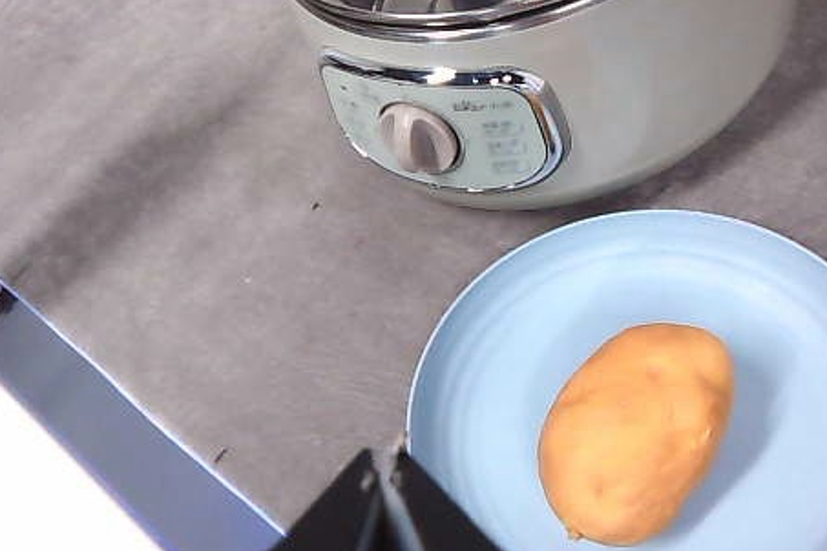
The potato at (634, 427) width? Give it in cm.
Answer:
Roughly 6.0 centimetres
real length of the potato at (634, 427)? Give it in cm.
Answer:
Roughly 9.2 centimetres
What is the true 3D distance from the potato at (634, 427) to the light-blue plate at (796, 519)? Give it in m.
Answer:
Roughly 0.080 metres
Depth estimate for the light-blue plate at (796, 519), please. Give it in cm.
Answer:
Roughly 32.0 centimetres
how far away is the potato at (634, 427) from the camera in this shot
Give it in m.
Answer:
Roughly 0.302 metres
